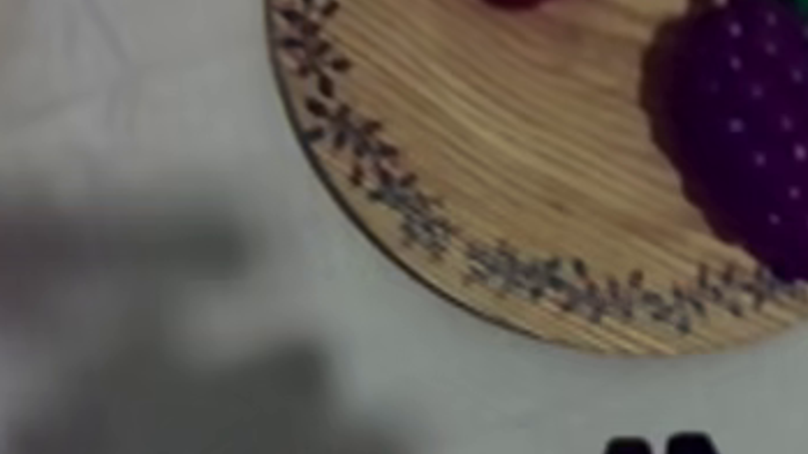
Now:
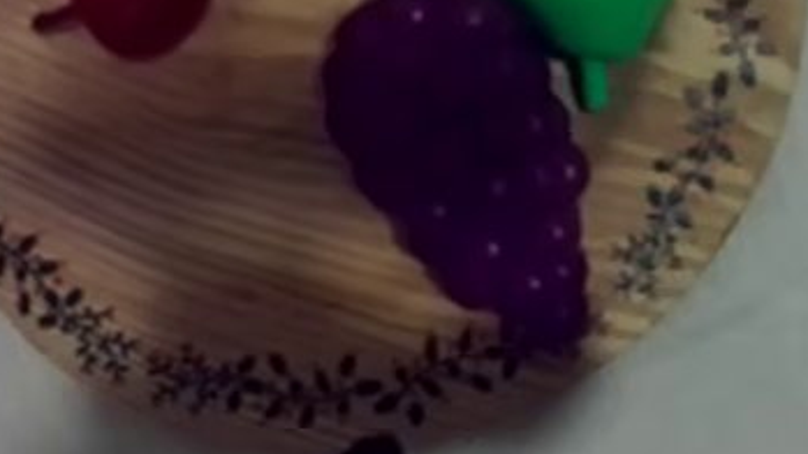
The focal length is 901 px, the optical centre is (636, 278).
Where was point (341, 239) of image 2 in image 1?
[643, 182]
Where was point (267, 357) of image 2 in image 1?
[571, 261]
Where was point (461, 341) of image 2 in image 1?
[726, 275]
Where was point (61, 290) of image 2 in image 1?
[396, 172]
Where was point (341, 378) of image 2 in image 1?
[629, 288]
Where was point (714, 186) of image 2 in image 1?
out of view
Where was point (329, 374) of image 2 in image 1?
[620, 283]
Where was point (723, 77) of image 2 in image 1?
out of view
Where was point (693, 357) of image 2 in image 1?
out of view
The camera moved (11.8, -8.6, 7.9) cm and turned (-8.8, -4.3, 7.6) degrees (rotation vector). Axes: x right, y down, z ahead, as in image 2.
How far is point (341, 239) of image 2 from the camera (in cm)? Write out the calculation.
Same point in image 1: (643, 182)
Lens distortion: too large to triangulate
Estimated depth ≈ 28.3 cm
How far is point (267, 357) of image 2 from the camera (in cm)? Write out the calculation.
Same point in image 1: (571, 261)
Lens distortion: too large to triangulate
Estimated depth ≈ 27.6 cm
